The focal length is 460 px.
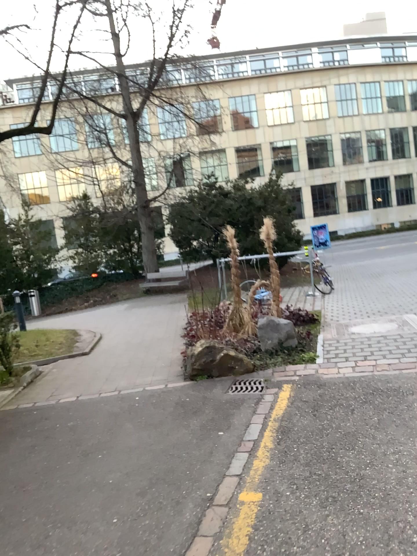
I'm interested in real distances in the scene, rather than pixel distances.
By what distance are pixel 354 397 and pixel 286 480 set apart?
146cm

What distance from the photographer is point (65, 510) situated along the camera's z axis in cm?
283

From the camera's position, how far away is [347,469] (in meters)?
2.88

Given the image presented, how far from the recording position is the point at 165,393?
16.2ft

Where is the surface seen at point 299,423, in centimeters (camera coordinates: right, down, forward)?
(73, 121, 369)

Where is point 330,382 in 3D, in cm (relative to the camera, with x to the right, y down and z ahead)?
(121, 109, 458)

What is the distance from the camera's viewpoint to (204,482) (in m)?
2.98

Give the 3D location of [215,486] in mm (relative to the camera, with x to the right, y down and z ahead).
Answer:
(47, 1348, 2916)

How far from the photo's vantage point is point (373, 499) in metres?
2.53

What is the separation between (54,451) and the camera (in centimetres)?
372

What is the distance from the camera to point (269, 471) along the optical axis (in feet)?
9.84

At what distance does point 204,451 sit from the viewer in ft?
11.2

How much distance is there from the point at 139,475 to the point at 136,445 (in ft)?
1.66

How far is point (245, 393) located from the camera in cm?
465
